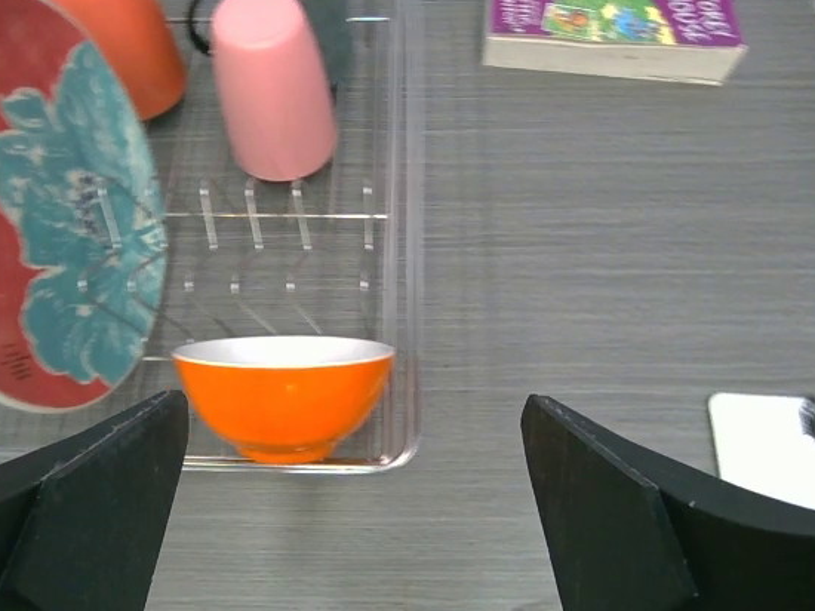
<question>To come at the pink cup from its side facing the gripper, should you approach it from its right or left, in the camera's view?</question>
<answer>right</answer>
<question>Is the pink cup closer to the image's left edge than to its right edge?</question>
<answer>yes</answer>
